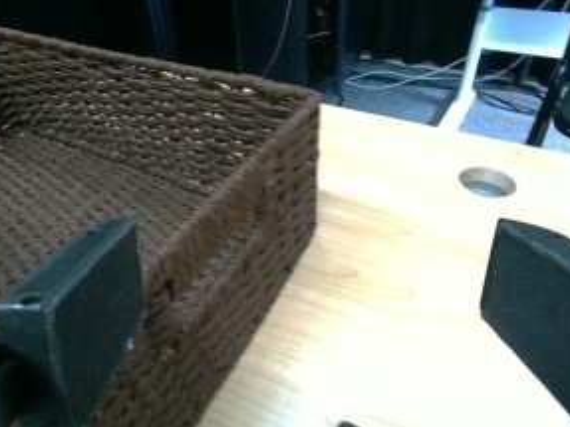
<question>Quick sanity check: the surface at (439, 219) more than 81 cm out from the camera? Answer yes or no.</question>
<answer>No.</answer>
